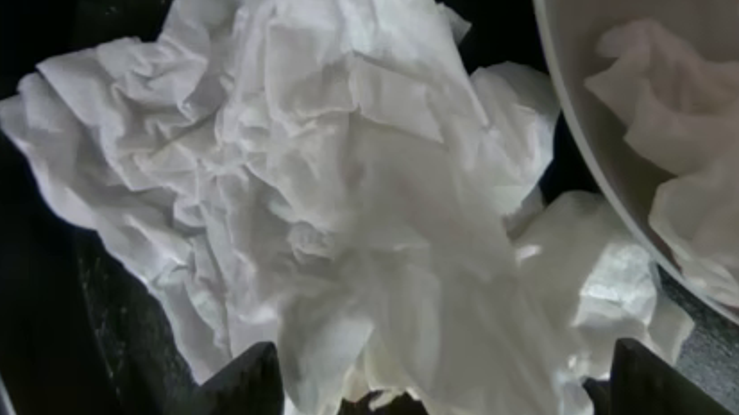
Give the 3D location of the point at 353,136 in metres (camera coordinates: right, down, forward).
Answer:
(-0.002, -0.011, 0.093)

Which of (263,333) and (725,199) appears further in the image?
(263,333)

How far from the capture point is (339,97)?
92 mm

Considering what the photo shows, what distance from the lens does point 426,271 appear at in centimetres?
9.2

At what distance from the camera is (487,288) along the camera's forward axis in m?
0.091

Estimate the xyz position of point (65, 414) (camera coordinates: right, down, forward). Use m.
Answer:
(-0.061, 0.042, 0.131)

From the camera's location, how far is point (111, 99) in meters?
0.106

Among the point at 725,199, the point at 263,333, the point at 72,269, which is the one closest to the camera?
the point at 725,199

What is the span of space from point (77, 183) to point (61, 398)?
0.048 metres

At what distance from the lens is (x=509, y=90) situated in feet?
0.333

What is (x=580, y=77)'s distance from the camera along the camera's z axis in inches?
3.93

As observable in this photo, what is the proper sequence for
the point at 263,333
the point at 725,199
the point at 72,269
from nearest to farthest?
the point at 725,199 < the point at 263,333 < the point at 72,269

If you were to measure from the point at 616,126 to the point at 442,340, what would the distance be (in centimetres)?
5.0

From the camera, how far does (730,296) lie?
0.093 m

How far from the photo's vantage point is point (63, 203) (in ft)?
0.365

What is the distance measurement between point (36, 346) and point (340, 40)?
0.087 m

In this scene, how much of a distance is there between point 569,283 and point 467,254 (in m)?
0.026

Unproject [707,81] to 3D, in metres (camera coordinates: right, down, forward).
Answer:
(0.063, -0.023, 0.100)

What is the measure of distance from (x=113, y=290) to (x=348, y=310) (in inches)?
2.39

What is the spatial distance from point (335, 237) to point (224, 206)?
0.025 meters

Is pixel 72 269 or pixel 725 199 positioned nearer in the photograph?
pixel 725 199

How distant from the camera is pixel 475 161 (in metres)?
0.095
